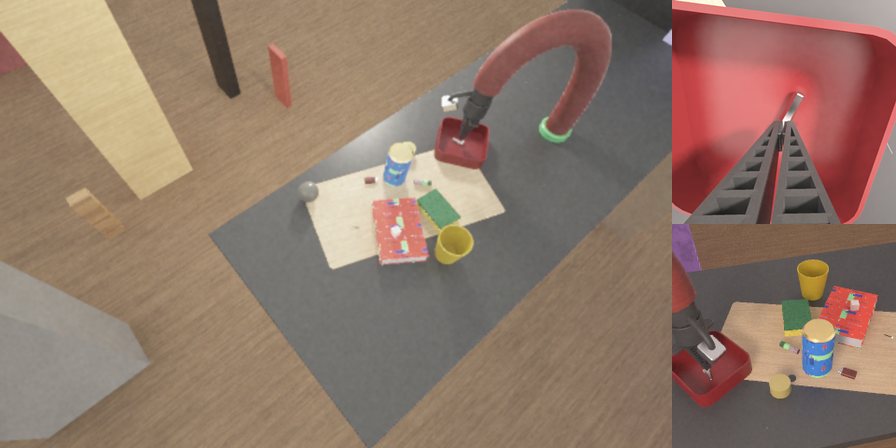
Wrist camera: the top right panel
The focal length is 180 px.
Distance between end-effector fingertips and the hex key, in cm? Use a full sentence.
The gap between the jaw tips and the hex key is about 1.9 cm.
